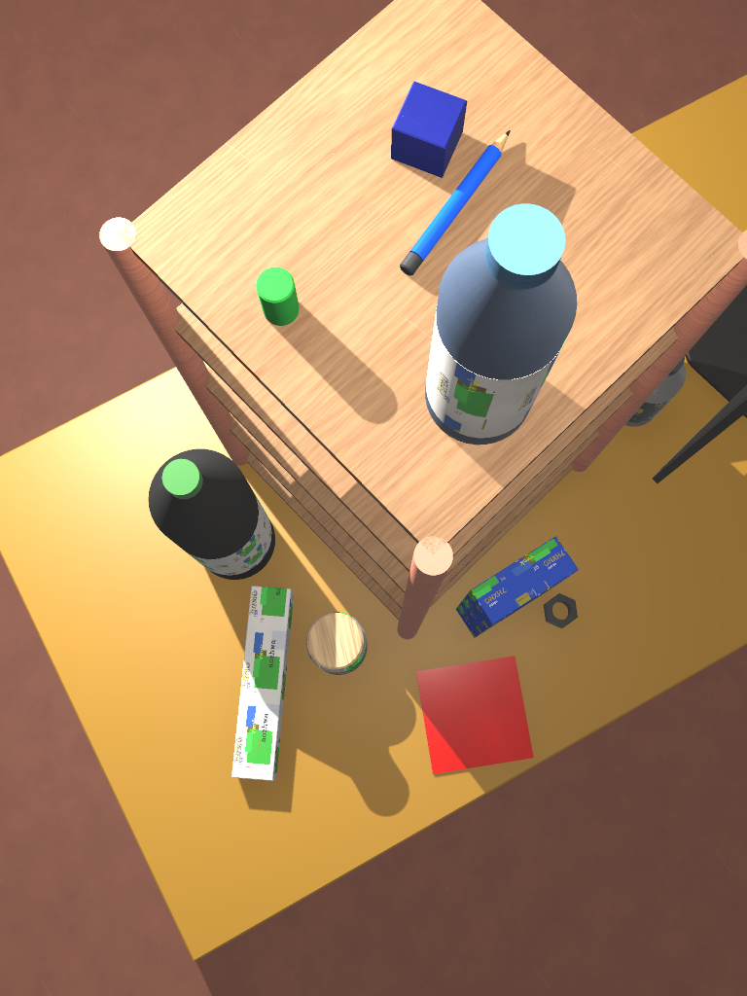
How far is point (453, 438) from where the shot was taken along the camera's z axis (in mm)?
567

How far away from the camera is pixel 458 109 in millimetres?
573

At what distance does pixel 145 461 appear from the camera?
1120mm

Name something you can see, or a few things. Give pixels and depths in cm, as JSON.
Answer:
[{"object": "cylinder", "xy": [277, 296], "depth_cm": 54.7}, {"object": "bottle", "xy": [212, 514], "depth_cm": 83.9}]

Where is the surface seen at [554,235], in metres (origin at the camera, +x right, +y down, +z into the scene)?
(0.070, -0.101, 0.384)

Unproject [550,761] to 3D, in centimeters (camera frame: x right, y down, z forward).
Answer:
(30.4, 45.3, 170.7)

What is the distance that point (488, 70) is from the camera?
0.616m

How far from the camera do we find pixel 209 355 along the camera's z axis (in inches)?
28.25

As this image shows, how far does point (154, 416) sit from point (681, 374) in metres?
0.578

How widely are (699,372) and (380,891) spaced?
103.1 centimetres

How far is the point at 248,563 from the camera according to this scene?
102.1 centimetres

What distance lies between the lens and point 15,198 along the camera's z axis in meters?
1.931

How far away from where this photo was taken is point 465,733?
1.052 meters

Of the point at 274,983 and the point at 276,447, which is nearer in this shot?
the point at 276,447

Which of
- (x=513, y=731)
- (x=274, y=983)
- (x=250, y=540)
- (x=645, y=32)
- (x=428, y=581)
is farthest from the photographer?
(x=645, y=32)

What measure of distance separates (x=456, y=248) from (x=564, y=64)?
1602 millimetres

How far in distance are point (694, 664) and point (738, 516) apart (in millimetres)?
173

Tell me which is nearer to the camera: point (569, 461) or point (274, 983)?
point (569, 461)
